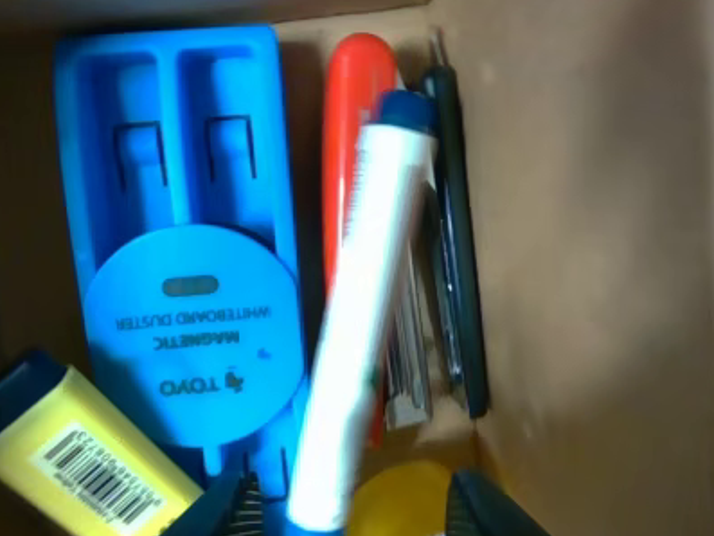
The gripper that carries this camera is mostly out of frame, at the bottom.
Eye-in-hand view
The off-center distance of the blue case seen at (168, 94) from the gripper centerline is 4.2 cm to the left.
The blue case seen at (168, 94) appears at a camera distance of 13.5 cm.
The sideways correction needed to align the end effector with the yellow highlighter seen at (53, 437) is 6.0 cm to the left.
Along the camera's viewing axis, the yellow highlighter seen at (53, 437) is 11.8 cm out.
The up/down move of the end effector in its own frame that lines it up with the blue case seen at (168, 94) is 5.8 cm up.
